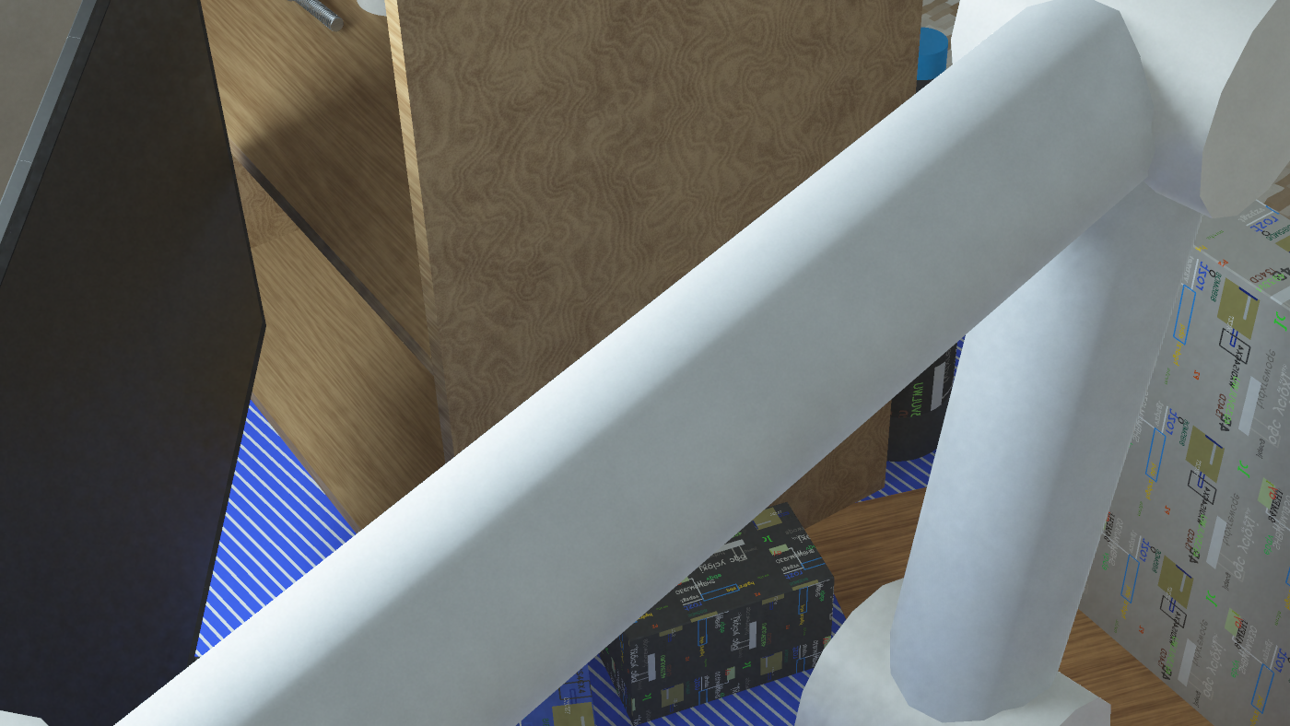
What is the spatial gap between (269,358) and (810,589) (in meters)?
0.459

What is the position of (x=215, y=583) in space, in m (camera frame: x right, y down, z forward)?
(-0.271, 0.139, 1.223)

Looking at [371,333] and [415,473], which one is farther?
[371,333]

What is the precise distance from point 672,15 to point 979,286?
0.297 meters

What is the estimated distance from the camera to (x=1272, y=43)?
2.353ft

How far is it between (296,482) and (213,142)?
0.298 m

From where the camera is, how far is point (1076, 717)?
3.013 feet

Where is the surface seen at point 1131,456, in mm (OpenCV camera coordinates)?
(271, 52, 1081)

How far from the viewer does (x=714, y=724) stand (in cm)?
113.0

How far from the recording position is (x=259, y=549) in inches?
48.97

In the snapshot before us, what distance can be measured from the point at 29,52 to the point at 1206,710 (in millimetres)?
1362

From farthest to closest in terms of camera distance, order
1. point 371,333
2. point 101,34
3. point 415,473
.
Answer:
point 371,333 → point 415,473 → point 101,34

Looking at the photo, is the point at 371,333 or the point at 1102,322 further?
the point at 371,333

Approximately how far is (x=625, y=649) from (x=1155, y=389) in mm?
325

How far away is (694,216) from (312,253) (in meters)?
0.512

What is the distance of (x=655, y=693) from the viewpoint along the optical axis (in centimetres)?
111.7

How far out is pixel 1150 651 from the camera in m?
1.142

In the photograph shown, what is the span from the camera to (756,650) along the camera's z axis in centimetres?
112.7

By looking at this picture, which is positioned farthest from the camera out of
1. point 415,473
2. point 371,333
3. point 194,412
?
point 371,333

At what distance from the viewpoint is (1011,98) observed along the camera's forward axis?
2.312 feet

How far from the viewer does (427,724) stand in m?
0.593

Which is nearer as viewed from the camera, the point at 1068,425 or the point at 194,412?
the point at 1068,425

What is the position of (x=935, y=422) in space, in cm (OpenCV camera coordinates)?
(19.1, 3.9, 127.8)
